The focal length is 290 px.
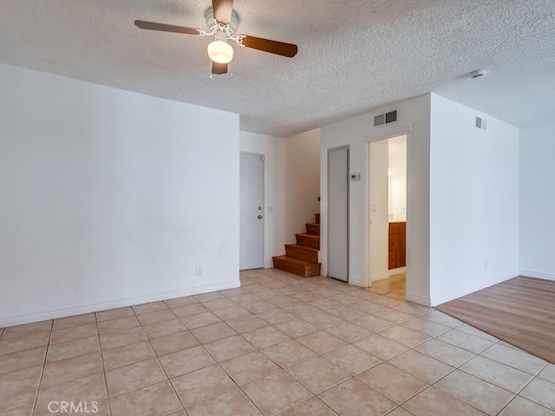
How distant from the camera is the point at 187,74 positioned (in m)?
3.11

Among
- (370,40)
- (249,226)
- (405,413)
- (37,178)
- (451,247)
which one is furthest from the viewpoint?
(249,226)

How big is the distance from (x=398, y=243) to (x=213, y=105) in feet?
12.9

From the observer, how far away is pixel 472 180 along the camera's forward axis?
13.3 ft

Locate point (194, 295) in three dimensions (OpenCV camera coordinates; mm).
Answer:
(-1153, 1223, 4037)

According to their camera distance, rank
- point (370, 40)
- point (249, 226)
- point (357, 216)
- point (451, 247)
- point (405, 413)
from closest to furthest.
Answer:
point (405, 413) → point (370, 40) → point (451, 247) → point (357, 216) → point (249, 226)

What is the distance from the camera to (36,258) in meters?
3.09

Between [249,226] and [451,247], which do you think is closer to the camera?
[451,247]

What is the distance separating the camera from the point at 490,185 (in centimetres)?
440

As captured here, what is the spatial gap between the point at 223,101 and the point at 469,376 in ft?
12.7

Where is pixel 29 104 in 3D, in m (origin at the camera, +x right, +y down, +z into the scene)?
(-2.61, -1.10, 3.08)

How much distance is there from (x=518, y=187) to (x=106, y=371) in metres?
6.54

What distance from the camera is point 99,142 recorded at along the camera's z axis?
3.42m

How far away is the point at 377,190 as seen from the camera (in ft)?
15.2

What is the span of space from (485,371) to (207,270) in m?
3.32

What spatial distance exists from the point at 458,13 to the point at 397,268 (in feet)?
13.8

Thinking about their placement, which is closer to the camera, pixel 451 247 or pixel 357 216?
pixel 451 247

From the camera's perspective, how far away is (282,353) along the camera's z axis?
7.95 ft

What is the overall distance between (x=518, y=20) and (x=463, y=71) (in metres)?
0.85

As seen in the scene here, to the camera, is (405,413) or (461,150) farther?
(461,150)

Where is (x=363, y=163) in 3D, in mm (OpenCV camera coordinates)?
(1319, -677, 4344)

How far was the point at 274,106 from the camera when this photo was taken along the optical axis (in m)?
4.08

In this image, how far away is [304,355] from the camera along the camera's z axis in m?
2.39
